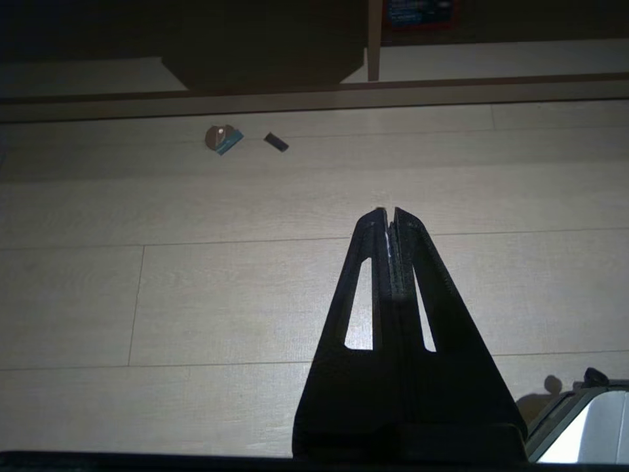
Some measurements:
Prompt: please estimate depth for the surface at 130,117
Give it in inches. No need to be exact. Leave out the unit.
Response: 32

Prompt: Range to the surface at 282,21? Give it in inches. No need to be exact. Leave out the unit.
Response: 30

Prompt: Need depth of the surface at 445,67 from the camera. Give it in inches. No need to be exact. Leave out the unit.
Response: 28

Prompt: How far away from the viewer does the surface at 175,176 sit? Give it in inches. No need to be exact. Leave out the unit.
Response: 30

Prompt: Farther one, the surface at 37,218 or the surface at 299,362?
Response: surface at 37,218

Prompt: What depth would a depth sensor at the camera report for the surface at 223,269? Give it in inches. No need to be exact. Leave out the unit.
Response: 28

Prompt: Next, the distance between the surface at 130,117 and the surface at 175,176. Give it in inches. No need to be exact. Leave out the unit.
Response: 6

